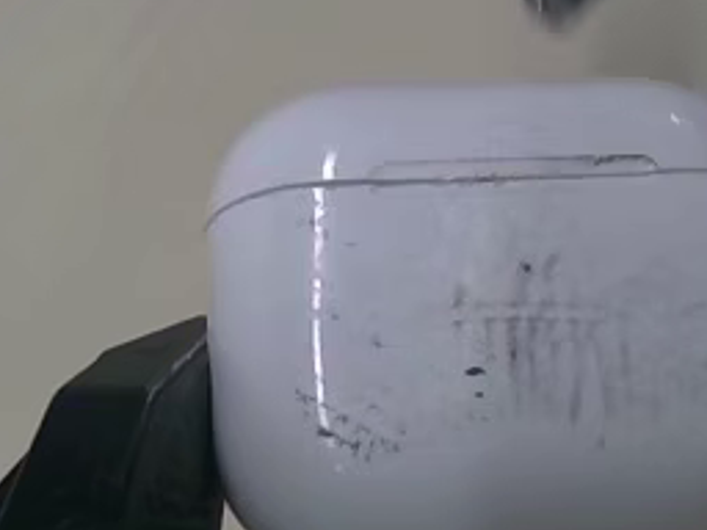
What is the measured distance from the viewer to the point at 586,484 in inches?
3.19

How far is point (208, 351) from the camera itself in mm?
93

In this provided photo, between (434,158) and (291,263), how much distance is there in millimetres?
16

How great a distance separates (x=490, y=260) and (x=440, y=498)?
2.0 cm

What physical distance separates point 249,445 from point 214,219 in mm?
22

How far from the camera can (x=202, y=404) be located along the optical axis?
0.09 m

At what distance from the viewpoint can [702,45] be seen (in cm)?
23.3

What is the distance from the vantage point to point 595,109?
0.10 meters

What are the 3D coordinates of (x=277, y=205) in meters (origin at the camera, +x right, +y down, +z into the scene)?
(-0.006, -0.005, 0.092)

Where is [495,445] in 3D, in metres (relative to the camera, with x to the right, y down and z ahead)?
(0.011, 0.014, 0.081)

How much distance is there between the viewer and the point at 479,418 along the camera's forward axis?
8.2 cm

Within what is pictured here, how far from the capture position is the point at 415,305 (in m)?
0.09

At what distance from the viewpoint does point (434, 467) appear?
0.08m

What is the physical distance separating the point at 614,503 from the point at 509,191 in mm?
27

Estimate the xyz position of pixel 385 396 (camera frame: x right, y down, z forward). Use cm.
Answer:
(0.3, 1.0, 8.3)

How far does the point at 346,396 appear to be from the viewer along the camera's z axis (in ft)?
0.27
